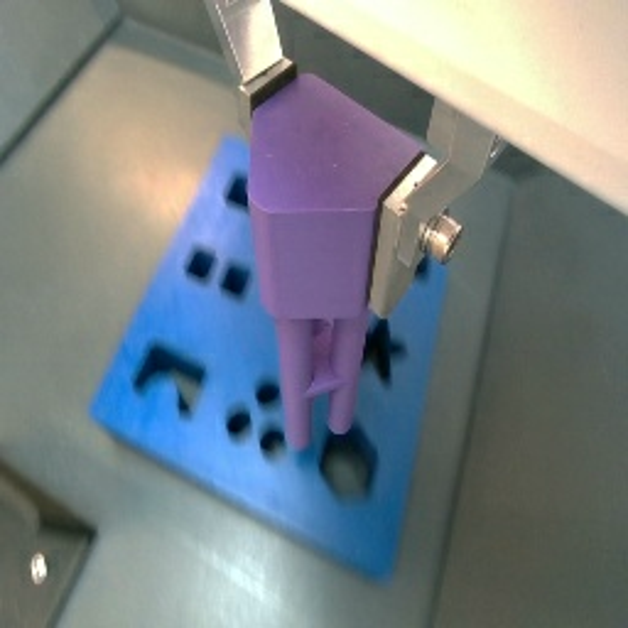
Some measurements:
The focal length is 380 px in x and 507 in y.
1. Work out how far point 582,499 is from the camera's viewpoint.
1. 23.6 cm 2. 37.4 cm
1.
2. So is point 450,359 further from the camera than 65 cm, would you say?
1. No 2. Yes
1.
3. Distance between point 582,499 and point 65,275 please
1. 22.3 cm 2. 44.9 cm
2.
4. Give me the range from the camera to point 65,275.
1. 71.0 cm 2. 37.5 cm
2.
